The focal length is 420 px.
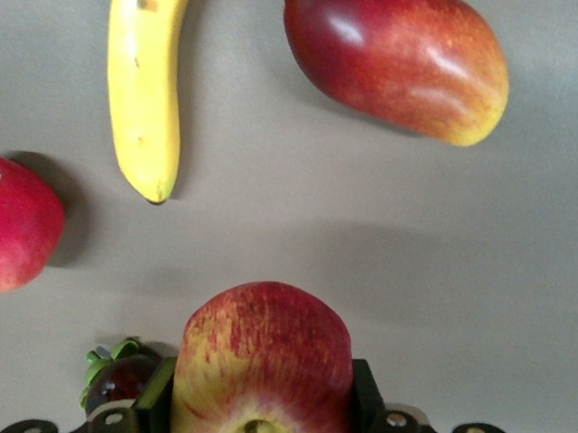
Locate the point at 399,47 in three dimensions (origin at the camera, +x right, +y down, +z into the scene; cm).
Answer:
(4.8, -7.4, 18.5)

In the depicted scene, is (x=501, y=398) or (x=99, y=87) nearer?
(x=99, y=87)

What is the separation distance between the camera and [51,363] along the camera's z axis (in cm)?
32.3

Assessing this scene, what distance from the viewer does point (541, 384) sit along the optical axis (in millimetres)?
305

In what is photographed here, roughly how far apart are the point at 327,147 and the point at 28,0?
0.188 m

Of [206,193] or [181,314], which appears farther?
[181,314]

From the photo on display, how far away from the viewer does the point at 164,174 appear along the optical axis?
240mm

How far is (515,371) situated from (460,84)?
0.224 meters

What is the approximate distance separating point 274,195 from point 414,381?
177mm

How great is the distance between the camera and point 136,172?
235 mm

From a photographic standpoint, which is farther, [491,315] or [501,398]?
[501,398]

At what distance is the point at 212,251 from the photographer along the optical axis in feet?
0.932

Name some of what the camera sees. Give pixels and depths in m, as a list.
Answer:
- mango [397, 50]: 0.185 m
- banana [146, 71]: 0.214 m
- small dark fruit [117, 380]: 0.277 m
- apple [262, 384]: 0.125 m

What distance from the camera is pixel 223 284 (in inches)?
11.49

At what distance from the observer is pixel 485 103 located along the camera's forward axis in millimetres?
200

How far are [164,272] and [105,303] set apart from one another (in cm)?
5.3

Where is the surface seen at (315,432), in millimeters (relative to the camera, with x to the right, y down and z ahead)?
(8, 66, 126)

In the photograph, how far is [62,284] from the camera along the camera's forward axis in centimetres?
29.9
